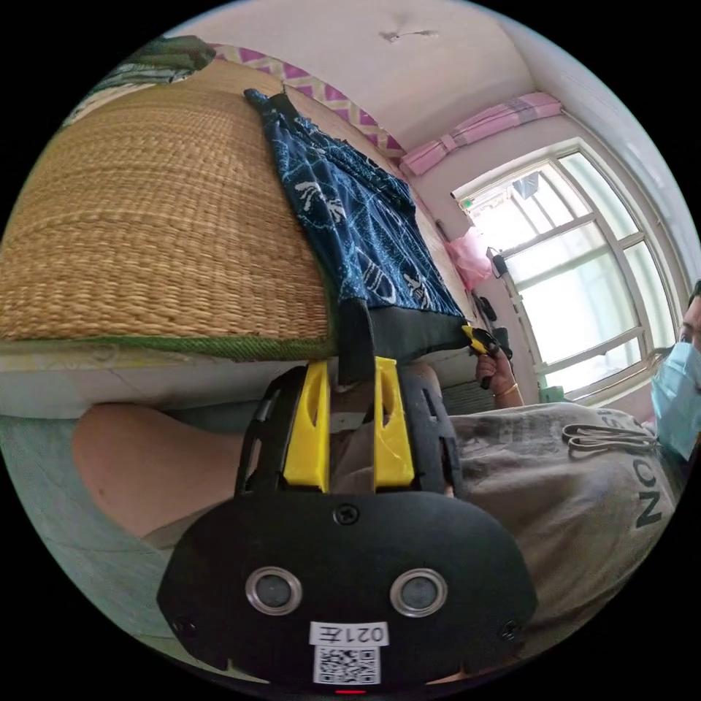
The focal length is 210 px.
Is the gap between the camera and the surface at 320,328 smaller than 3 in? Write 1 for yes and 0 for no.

0

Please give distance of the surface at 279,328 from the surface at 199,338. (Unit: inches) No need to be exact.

Just about 3 in.

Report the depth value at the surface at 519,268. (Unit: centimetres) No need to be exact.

Maybe 178 cm.

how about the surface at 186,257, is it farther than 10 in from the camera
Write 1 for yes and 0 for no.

0

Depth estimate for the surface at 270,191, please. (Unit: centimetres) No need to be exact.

Close to 22 cm.

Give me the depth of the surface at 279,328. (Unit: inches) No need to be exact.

The camera is 7 in from the surface at 279,328.

